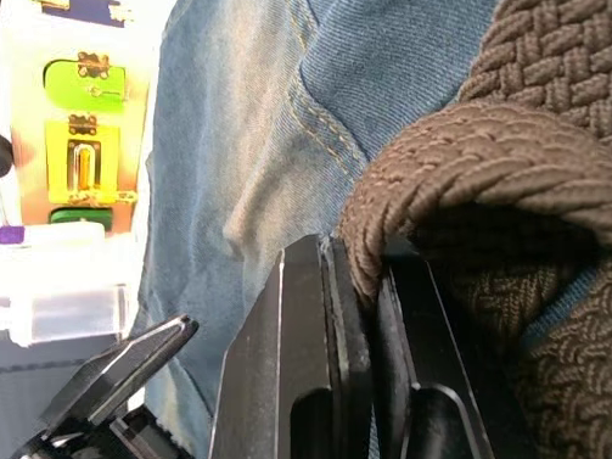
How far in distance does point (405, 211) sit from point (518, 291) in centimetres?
3.0

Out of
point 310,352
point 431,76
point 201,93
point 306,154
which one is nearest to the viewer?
point 310,352

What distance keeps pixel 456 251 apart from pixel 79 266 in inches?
22.30

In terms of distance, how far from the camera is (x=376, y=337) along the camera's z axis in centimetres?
6.8

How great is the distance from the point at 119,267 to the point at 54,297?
3.15 inches

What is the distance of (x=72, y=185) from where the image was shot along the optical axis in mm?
549

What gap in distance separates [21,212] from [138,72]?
0.226 m

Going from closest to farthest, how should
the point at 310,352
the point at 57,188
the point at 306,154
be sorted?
the point at 310,352 → the point at 306,154 → the point at 57,188

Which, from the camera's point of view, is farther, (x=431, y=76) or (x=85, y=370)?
(x=85, y=370)

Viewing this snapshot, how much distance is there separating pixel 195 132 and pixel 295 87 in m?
0.148

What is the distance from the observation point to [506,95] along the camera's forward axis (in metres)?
0.080

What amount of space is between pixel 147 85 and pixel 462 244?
470 mm

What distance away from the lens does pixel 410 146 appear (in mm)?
77

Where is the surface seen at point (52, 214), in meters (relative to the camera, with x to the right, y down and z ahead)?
(-0.301, -0.017, 0.574)

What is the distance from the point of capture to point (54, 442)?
191 millimetres

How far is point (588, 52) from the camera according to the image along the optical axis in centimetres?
7.3

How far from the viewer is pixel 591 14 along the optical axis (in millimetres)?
72

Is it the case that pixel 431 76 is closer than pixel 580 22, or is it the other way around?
pixel 580 22

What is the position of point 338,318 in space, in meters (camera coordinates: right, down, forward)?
(0.005, 0.012, 0.065)

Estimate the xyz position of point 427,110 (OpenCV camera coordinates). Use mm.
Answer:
(28, -27, 107)

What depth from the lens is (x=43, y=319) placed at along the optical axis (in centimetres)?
61.9

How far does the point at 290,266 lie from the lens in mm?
74

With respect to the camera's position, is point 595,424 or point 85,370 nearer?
point 595,424
